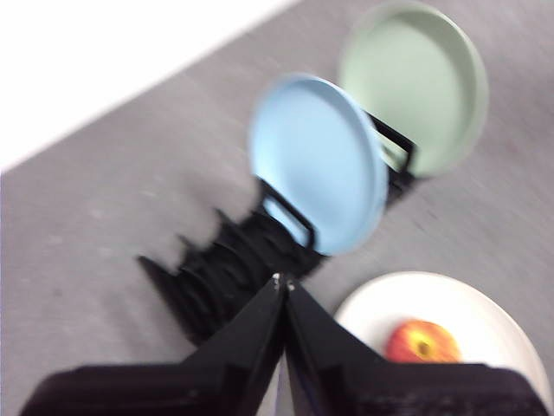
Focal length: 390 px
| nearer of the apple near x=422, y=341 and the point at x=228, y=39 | the apple near x=422, y=341 |
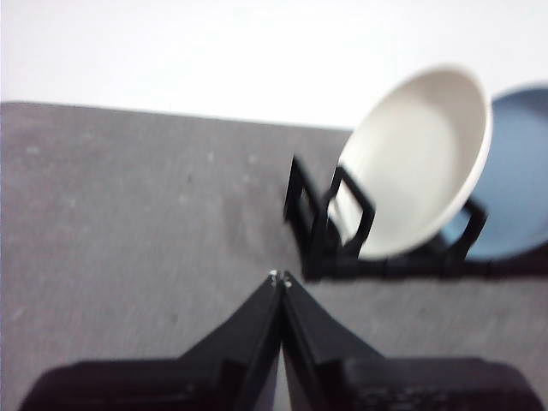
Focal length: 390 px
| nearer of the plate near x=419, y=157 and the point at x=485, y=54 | the plate near x=419, y=157 |
